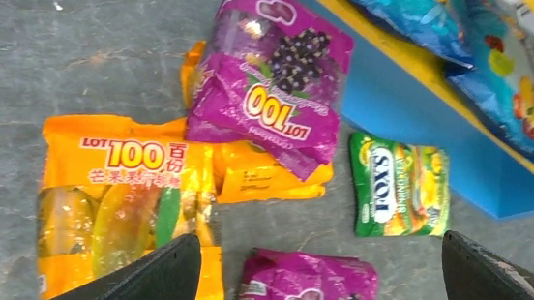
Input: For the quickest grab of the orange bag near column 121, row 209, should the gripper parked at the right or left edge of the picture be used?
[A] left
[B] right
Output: A
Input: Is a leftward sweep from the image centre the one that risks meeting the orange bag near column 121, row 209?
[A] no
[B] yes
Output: B
